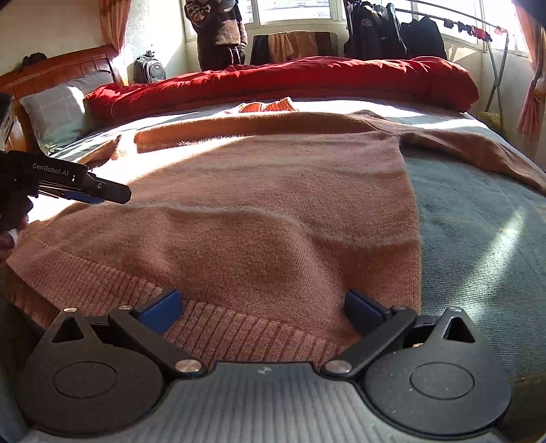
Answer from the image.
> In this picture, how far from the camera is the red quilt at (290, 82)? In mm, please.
Around 742 millimetres
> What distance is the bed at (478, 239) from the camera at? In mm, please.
Around 158 millimetres
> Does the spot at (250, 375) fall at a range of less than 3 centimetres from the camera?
No
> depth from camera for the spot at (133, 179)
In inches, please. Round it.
Around 12 inches
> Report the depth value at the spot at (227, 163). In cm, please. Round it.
Around 29 centimetres
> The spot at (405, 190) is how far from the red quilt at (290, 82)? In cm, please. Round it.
Around 72 centimetres
